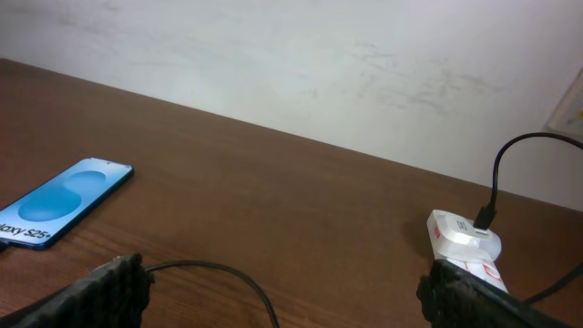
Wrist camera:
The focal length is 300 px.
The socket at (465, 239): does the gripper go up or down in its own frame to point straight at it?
down

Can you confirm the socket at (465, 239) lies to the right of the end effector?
yes

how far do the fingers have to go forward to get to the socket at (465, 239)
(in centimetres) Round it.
20 centimetres

